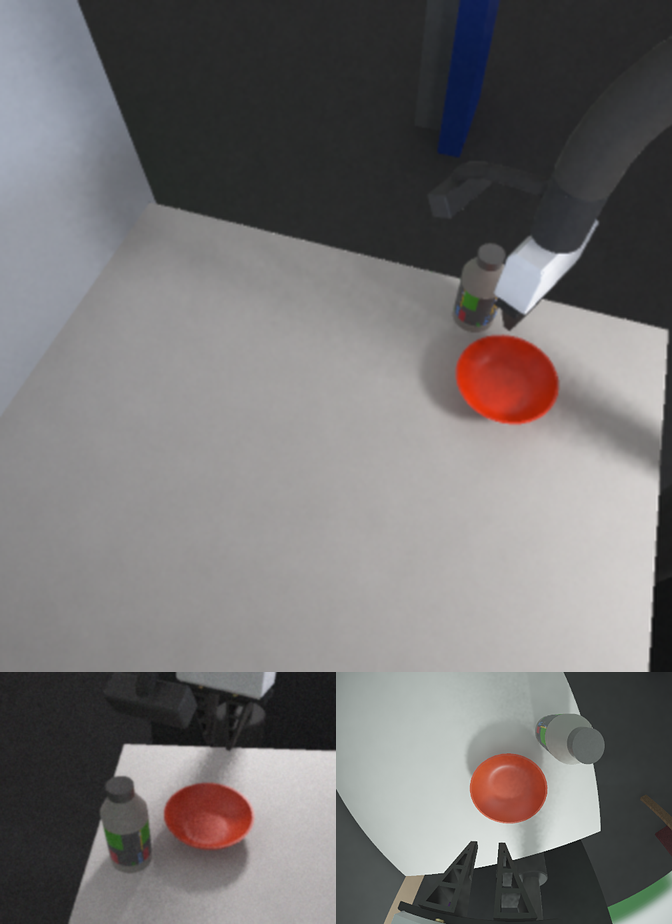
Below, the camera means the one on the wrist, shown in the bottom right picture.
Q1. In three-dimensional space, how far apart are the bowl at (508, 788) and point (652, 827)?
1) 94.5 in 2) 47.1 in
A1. 1

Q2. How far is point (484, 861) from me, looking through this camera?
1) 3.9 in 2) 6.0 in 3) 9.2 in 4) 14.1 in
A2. 4

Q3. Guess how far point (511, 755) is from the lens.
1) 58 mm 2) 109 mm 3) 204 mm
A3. 3

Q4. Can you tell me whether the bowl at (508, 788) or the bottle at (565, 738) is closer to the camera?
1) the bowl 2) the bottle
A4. 2

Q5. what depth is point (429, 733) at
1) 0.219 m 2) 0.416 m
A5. 1

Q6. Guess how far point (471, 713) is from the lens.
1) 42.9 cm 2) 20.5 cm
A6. 2

